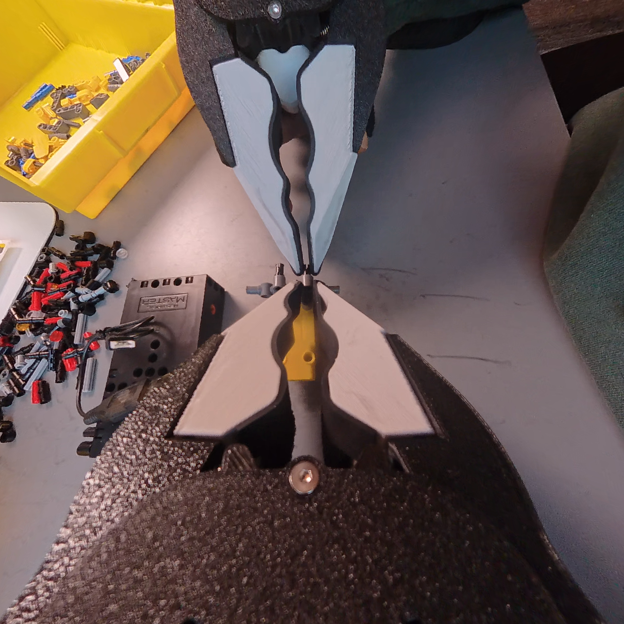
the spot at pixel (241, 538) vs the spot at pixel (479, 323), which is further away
the spot at pixel (479, 323)
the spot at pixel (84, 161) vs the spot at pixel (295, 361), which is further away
the spot at pixel (84, 161)
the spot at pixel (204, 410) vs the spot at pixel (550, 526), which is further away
the spot at pixel (550, 526)
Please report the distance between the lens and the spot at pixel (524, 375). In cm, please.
13.9 centimeters
